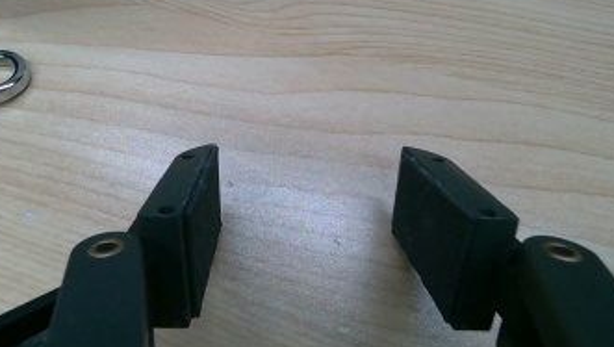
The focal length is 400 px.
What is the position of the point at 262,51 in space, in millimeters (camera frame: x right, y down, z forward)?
(-16, -43, 139)

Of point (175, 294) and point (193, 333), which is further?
point (193, 333)

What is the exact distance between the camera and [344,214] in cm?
11.2

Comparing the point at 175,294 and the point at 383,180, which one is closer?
the point at 175,294

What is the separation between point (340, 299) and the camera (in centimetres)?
10.1

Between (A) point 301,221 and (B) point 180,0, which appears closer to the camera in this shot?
(A) point 301,221

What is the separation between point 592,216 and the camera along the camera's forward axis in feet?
0.389

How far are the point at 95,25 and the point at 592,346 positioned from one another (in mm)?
160

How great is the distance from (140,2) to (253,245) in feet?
0.345

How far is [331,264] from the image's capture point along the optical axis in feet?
0.346

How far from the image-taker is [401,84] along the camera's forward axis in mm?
136

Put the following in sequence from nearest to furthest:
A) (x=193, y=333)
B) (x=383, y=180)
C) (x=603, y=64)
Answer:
(x=193, y=333) → (x=383, y=180) → (x=603, y=64)

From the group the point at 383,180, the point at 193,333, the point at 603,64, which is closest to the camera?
the point at 193,333

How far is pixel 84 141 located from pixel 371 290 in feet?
0.304

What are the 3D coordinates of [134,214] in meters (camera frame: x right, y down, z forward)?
(-0.047, 0.011, 0.107)

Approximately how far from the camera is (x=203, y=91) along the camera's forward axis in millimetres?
128

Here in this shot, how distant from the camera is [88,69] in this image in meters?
0.129

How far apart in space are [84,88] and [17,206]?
4.3cm

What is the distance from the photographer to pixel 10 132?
0.116 metres

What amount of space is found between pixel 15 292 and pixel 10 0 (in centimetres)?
11.4

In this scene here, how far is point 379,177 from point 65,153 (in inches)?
3.65

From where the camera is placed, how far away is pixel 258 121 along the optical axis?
0.125 m

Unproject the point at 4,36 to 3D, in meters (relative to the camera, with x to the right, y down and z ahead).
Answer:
(-0.108, -0.049, 0.134)
